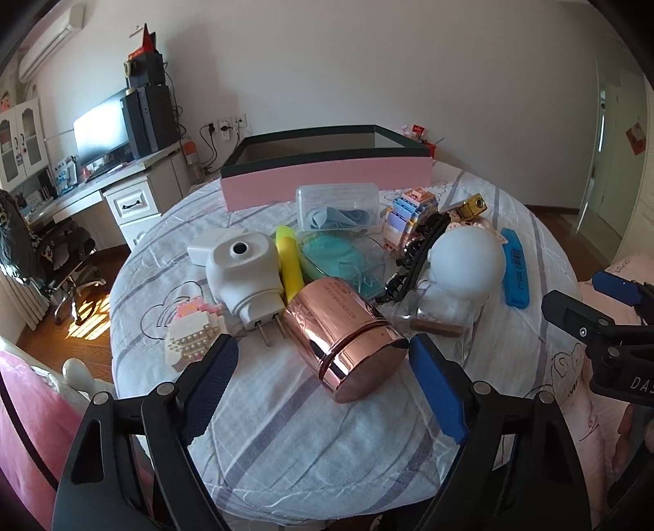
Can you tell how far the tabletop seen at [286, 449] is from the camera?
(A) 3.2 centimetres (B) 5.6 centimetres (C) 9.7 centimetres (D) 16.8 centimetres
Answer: C
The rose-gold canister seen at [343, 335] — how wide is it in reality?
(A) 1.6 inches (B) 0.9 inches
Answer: A
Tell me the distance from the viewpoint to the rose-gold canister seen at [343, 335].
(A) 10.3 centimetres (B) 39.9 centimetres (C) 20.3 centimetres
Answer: A
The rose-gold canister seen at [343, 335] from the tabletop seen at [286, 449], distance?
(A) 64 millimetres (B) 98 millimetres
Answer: A
